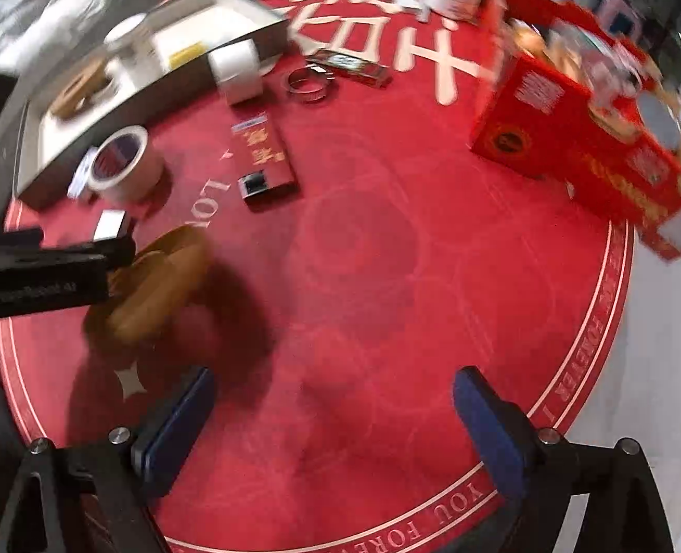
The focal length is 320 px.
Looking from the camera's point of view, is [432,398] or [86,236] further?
[86,236]

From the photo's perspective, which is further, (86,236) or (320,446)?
(86,236)

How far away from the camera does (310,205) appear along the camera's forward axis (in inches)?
7.41

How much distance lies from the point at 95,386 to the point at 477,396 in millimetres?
207

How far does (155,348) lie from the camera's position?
159mm

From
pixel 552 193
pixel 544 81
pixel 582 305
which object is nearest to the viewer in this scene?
pixel 544 81

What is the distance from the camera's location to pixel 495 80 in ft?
0.494

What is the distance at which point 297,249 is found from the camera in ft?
0.588

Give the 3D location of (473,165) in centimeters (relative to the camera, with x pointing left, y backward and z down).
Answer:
(-9.3, -20.2, -7.8)

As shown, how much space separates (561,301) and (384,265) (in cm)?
12.2

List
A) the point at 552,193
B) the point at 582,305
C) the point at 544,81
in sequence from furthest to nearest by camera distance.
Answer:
the point at 552,193 → the point at 582,305 → the point at 544,81

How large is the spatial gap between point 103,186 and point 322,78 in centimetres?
18.2

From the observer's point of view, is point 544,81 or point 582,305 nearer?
point 544,81

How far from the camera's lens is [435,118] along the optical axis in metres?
0.216

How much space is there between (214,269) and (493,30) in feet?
0.876

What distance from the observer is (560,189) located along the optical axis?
200 mm

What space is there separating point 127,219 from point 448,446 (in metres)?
0.241

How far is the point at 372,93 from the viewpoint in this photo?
8.76 inches

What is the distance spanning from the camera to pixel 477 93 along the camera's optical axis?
0.710 ft

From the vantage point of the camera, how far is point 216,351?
0.160 metres

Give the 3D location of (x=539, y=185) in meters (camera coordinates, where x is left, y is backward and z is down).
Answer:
(-0.149, -0.200, -0.068)

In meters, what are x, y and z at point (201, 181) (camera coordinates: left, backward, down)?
(0.092, -0.193, -0.063)

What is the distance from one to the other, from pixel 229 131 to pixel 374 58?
0.485 feet
